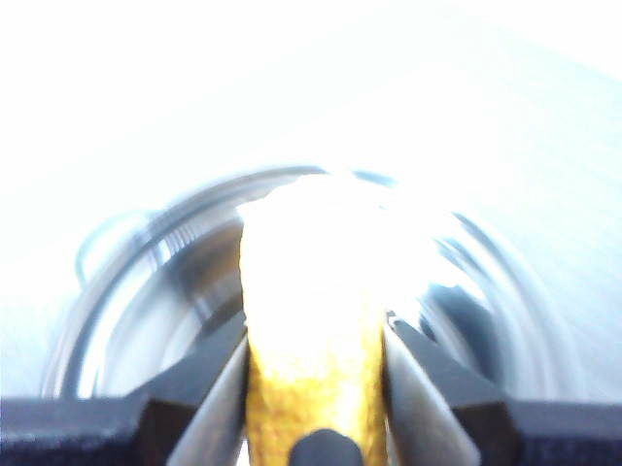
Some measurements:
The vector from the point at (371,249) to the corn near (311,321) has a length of 2.3 centimetres.
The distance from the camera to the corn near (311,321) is 10.3 centimetres.
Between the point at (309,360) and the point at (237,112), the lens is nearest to the point at (309,360).
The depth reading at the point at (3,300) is 36.5 centimetres.
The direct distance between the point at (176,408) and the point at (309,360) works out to 3.3 centimetres.
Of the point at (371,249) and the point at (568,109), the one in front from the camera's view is the point at (371,249).
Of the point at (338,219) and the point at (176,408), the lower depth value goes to the point at (176,408).
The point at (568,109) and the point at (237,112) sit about 33.7 centimetres from each other.
